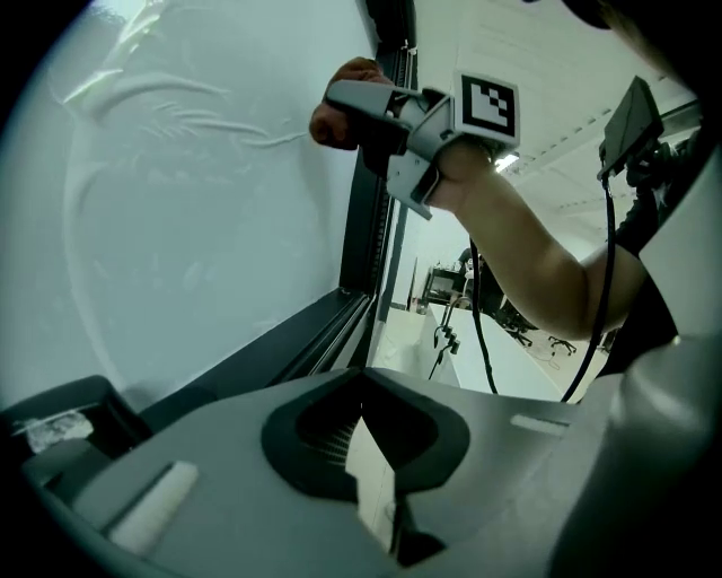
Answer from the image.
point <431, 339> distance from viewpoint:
145.6cm.
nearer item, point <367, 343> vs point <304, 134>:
Point <304, 134>.
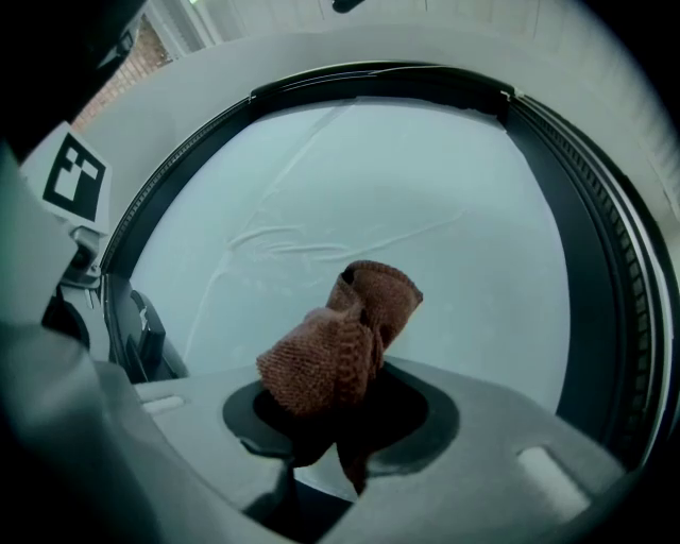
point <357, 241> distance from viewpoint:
14.2cm.
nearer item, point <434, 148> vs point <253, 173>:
Point <434, 148>.
